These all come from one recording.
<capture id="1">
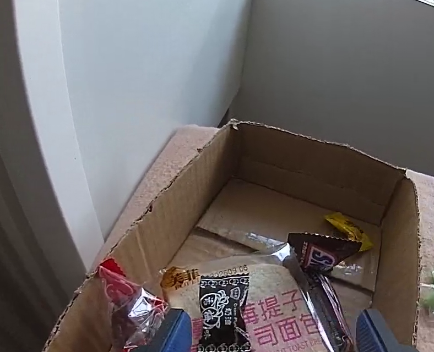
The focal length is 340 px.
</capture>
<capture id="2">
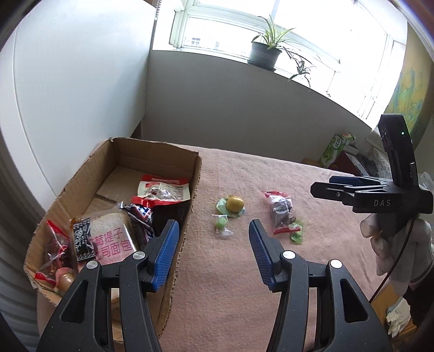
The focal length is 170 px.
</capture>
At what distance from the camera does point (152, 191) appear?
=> Approximately 7.9 in.
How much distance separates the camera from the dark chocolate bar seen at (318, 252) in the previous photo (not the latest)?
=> Approximately 7.5 in.
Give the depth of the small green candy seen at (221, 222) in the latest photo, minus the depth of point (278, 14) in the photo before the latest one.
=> -18.2 in.
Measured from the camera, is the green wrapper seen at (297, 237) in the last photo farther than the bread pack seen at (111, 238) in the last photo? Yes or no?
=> Yes.
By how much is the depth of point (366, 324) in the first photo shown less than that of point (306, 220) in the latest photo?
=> 7.9 in.
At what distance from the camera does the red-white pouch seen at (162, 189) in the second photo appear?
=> Approximately 8.2 in.
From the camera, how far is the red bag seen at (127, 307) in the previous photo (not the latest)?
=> Approximately 6.1 in.
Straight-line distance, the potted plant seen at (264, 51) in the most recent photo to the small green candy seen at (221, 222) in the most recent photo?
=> Approximately 28.5 in.
